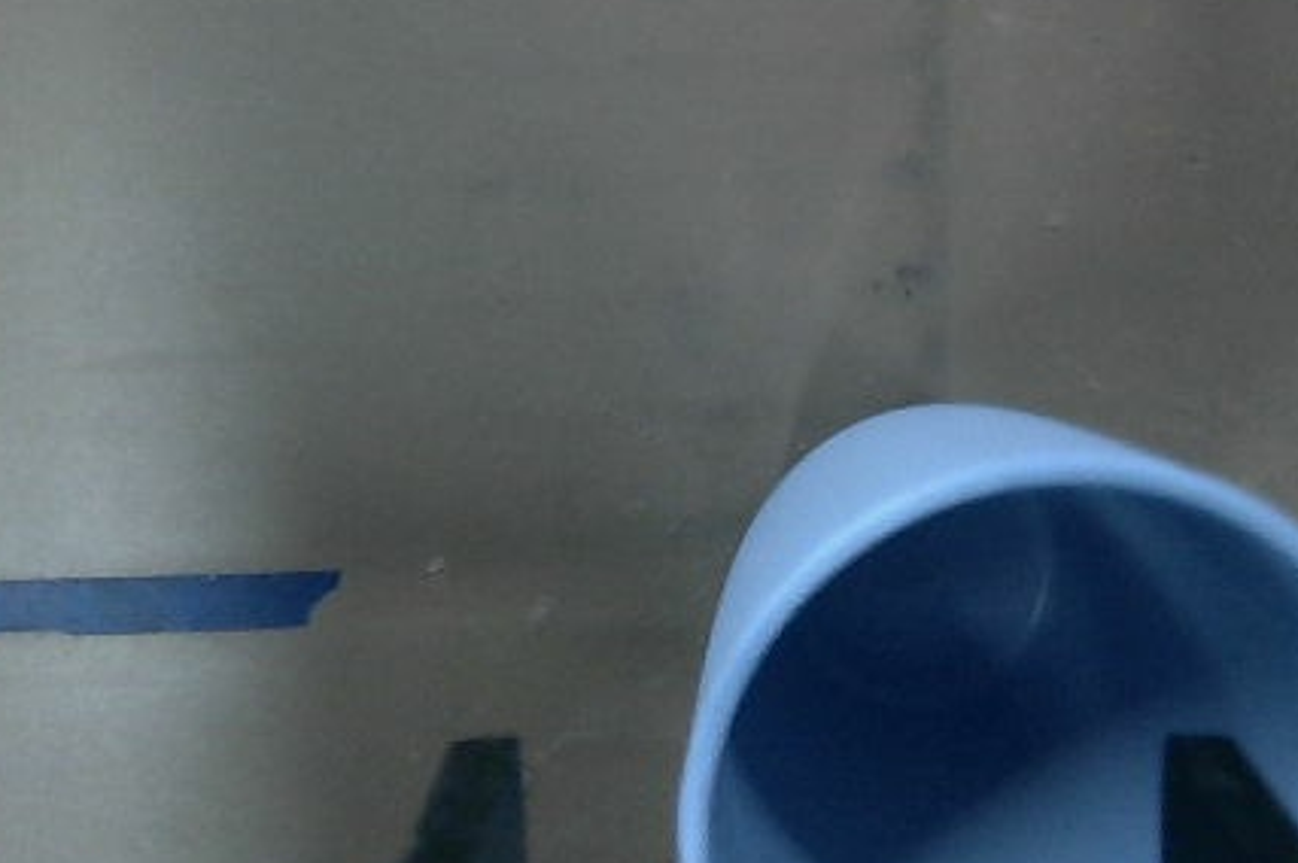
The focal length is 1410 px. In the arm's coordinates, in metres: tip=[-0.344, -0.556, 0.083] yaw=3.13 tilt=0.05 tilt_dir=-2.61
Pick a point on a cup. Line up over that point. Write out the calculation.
Cup: pixel (983, 603)
Spot straight below the gripper: (798, 576)
Offset right in the picture ≈ 0.031 m
Offset up in the picture ≈ -0.006 m
Picture right, in the arm's axes = (cos(yaw), sin(yaw)) = (cos(3.13), sin(3.13)) = (-1.000, 0.012)
Picture up, in the arm's axes = (-sin(yaw), cos(yaw)) = (-0.012, -1.000)
Move = offset right × picture right + offset up × picture up = 0.031 × (-1.000, 0.012) + (-0.006) × (-0.012, -1.000) = (-0.031, 0.006) m
Goal = tip + move = (-0.344, -0.556) + (-0.031, 0.006) = (-0.375, -0.550) m
Length of the move = √((-0.031)² + 0.006²) = 0.032 m
Lined up before the move (within 0.02 m)? 0.032 ≥ 0.02, so no
